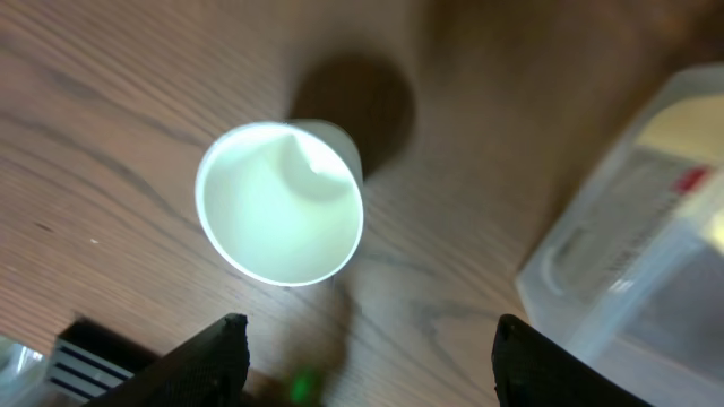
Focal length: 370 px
How big is the sideways gap from the hand to the white cup @ x=281, y=204, and which way, in meters?
=> left: 0.052
fingertips to the white cup @ x=281, y=204, forward component along the tool axis only, in meters?
=> 0.135
